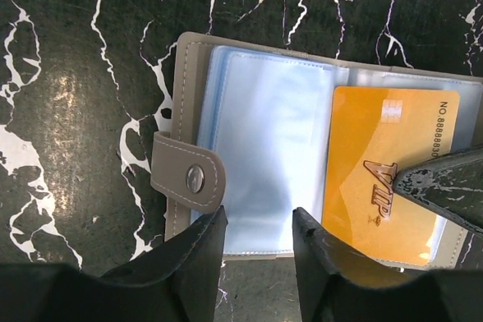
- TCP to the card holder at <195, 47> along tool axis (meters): 0.044
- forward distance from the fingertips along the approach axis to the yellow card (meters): 0.030
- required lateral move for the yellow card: right
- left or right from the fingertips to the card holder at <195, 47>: left
